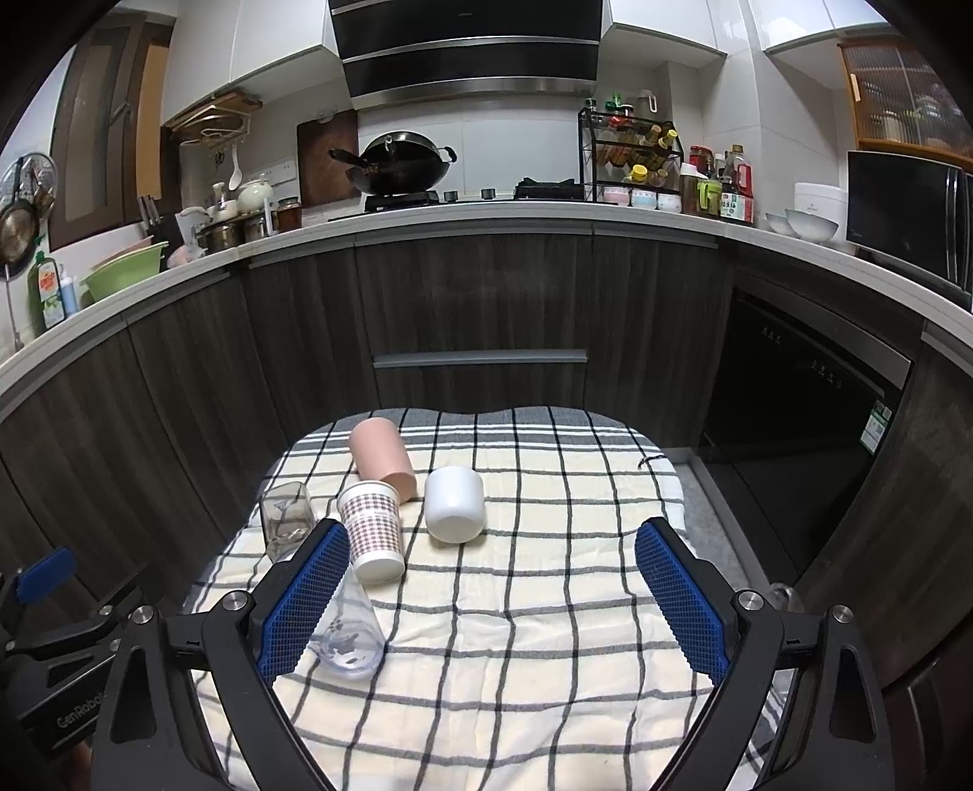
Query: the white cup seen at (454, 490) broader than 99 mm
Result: no
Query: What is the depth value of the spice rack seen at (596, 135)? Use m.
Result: about 0.965 m
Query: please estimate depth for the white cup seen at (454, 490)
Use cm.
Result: about 39.0 cm
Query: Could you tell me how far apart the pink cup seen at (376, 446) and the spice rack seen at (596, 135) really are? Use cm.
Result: about 121.6 cm
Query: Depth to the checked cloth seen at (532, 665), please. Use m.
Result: about 0.272 m
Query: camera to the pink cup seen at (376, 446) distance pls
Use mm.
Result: about 456 mm
